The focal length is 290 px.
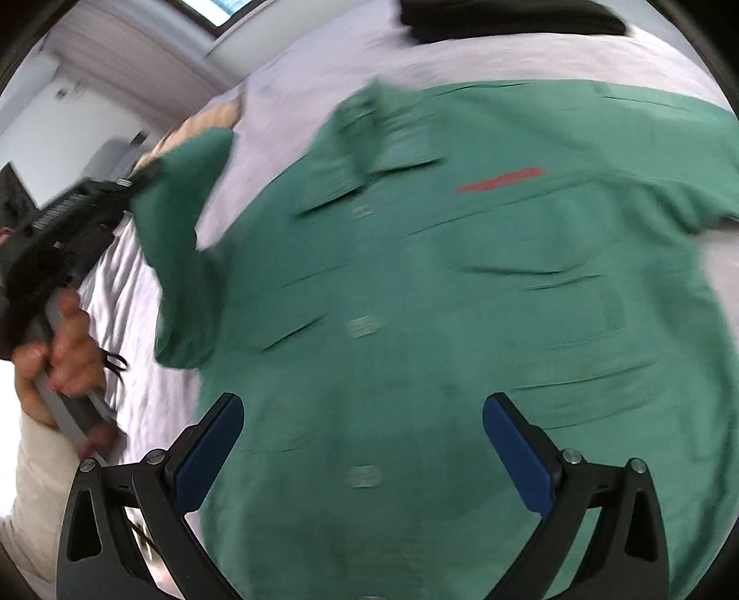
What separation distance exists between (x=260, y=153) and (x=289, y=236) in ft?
0.850

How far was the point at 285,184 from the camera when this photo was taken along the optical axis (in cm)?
31.2

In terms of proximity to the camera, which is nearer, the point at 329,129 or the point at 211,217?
the point at 329,129

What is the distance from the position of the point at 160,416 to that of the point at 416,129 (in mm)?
549

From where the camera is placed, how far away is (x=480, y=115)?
0.191 m

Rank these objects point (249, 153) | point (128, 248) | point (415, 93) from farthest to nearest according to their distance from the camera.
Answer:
point (128, 248), point (249, 153), point (415, 93)

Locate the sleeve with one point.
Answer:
[184, 221]

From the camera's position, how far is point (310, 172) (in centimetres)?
29.0

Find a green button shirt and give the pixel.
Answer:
(439, 286)

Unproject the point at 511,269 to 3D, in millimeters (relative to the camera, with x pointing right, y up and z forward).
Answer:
(88, 31, 155)

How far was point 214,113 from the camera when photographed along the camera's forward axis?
24.43 inches

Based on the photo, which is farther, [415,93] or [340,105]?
[340,105]

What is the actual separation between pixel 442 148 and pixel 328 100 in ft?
0.911

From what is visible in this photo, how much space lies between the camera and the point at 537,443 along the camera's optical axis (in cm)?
6.8

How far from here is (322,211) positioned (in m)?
0.268

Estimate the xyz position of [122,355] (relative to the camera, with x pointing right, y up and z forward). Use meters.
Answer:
(-0.670, -0.095, 0.575)

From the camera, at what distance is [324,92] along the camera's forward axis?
1.204 ft

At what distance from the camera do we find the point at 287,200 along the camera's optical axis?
0.980ft

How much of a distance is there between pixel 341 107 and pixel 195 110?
1.923 meters
